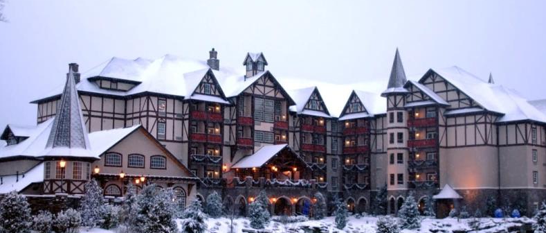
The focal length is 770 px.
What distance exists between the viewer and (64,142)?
2051 inches

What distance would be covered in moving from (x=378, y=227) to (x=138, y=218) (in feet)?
46.5

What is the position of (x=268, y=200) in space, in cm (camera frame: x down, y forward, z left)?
(800, 7316, 40)

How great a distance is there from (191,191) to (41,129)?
1463 centimetres

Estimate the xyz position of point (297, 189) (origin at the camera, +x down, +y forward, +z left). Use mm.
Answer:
(7518, 79153, -2493)

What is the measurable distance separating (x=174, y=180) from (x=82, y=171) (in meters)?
14.8

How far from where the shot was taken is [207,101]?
78.4m

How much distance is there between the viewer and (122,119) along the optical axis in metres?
77.6

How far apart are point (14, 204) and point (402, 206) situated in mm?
46008

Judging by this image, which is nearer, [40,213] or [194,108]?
[40,213]

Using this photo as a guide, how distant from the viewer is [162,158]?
6601 centimetres

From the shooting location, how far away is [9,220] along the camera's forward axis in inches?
1450

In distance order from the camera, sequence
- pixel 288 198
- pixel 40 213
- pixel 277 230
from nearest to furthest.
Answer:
1. pixel 40 213
2. pixel 277 230
3. pixel 288 198

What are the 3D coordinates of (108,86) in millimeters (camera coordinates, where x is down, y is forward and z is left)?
(-3015, 77250, 16505)

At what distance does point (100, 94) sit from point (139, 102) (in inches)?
152

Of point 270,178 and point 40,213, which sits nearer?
point 40,213

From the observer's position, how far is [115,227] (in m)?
49.9

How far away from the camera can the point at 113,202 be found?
56.3 meters

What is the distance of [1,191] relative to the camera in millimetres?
59882

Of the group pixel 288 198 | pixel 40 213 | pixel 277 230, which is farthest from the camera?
pixel 288 198

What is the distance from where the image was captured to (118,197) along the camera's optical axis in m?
57.4

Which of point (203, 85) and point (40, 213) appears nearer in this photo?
point (40, 213)

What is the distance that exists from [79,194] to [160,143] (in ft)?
67.3
